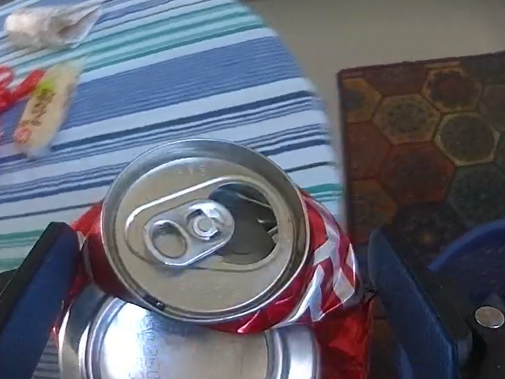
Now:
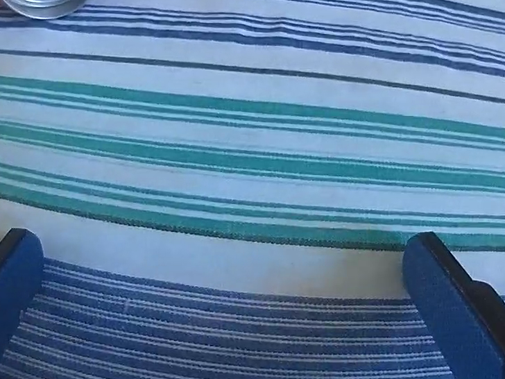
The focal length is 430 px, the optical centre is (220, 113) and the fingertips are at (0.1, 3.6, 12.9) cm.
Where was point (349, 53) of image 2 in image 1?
[100, 186]
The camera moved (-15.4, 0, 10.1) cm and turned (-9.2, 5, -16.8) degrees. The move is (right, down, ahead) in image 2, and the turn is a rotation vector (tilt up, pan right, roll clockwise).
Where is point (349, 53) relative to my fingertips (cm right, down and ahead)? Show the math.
In image 1: (100, 186)
Lens distortion: small
With the camera's turn undone = (100, 186) rotated by (9.2, -5, 16.8) degrees = (54, 74)
Parallax in x = 54 - 349 = -295 px
Pixels from centre = 54 - 220 = -166 px
Depth = (focal length × move right - pixels from centre × move ahead) / parallax = (430 × (-15.4) - (-166) × 10.1) / (-295) = (-6622 - (-1676.6)) / (-295) = -4945.4 / (-295) = 16.8 cm
Right of the camera ≈ 5.2 cm
Down from the camera ≈ -2.5 cm
Offset = (right, down, depth) - fingertips = (5.2, -2.5, 16.8) - (0.1, 3.6, 12.9) = (5.1, -6.1, 3.9) cm
Would the fingertips close on that exact spot? no
